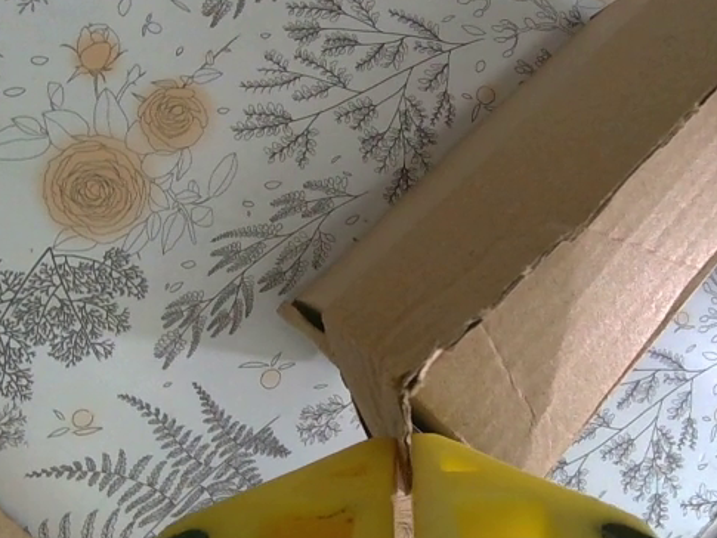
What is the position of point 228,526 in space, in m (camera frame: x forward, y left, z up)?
(0.067, 0.015, -0.029)

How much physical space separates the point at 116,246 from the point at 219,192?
46 mm

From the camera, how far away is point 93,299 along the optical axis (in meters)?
0.23

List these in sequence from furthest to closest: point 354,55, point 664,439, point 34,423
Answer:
point 664,439 > point 354,55 > point 34,423

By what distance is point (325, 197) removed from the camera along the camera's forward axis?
0.25 m

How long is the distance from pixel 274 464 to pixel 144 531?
2.20 inches

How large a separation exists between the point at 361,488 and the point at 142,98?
0.690ft

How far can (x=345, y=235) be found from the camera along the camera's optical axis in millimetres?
252

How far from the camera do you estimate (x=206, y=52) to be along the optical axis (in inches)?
9.56

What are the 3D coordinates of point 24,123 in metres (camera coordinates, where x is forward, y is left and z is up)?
(0.230, 0.131, 0.057)

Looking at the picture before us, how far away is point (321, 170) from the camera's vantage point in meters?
0.25

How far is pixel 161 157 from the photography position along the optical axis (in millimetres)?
239

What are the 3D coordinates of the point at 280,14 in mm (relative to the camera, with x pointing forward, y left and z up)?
(248, 34, 111)

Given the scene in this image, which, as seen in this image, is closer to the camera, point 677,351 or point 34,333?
point 34,333

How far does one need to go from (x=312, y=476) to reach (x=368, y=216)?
7.24 inches

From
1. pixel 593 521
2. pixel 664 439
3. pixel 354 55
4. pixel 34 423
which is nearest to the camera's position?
pixel 593 521

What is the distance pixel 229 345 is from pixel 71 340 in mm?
60

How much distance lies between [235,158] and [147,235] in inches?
1.88

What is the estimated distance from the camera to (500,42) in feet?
0.87

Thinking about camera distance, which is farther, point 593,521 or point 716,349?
point 716,349

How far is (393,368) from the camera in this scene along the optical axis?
9.5cm

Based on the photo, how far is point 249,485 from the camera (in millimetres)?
244
